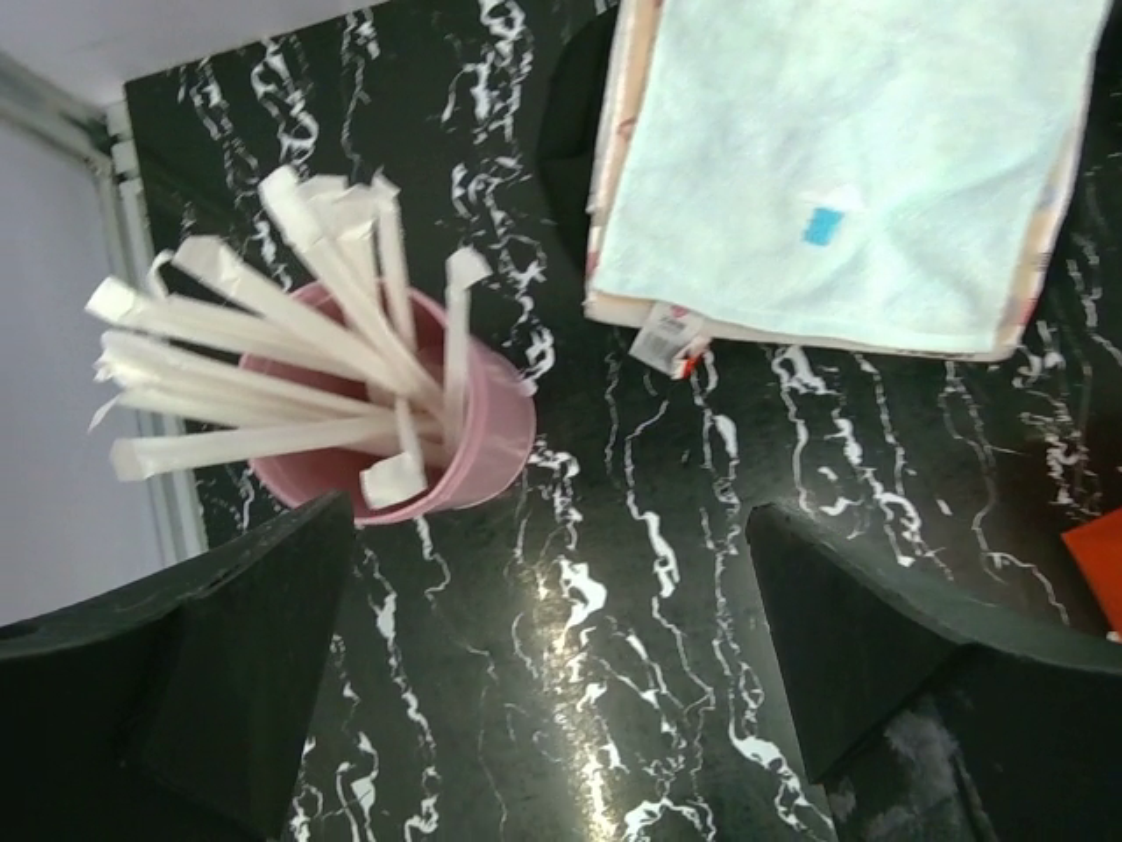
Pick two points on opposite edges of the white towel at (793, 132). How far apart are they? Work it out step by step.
True size: about 21.9 cm
Opposite edges: (647, 97), (1039, 191)
Apparent size = sqrt((1039 - 647)^2 + (191 - 97)^2) = 403 px
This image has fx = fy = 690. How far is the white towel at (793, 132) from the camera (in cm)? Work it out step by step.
Depth = focal length * true size / apparent size = 690 * 21.9 / 403 = 37.5 cm
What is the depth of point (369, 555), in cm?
43.7
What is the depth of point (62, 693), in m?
0.061
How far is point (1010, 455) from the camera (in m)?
0.399
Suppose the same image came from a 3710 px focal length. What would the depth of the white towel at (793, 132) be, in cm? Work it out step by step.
Depth = focal length * true size / apparent size = 3710 * 21.9 / 403 = 201.6 cm
